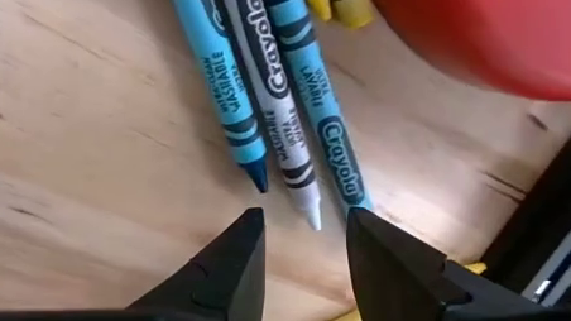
(1) Say how far the spot at pixel (x=125, y=33) is from the pale wood table at (x=12, y=154).
Solution: 4.0 centimeters.
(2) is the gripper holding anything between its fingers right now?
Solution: No, the gripper's fingers are open with nothing held between them.
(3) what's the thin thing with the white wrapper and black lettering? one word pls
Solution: Crayon
(4) What's the camera's distance to the spot at pixel (x=210, y=201)?
Solution: 11.6 centimeters.
(5) For the log: distance between the spot at pixel (x=52, y=18) and the spot at pixel (x=210, y=201)?
Solution: 6.0 centimeters.
(6) farther from camera: the spot at pixel (x=510, y=65) than the spot at pixel (x=527, y=178)?
Solution: No.
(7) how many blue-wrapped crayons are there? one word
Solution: Two
